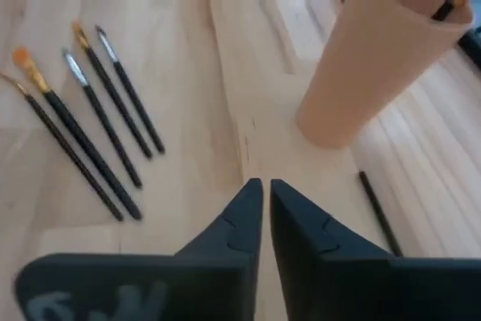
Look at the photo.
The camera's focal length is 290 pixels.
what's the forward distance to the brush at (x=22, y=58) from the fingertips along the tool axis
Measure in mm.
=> 161 millimetres ahead.
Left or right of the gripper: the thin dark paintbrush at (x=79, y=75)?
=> Left for the thin dark paintbrush at (x=79, y=75).
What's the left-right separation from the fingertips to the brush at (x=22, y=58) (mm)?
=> Around 197 millimetres left.
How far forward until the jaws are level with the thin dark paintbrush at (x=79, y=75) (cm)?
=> Estimated 16.0 centimetres.
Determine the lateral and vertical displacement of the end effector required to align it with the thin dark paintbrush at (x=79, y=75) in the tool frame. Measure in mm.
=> Move the gripper 151 millimetres left and 38 millimetres up.
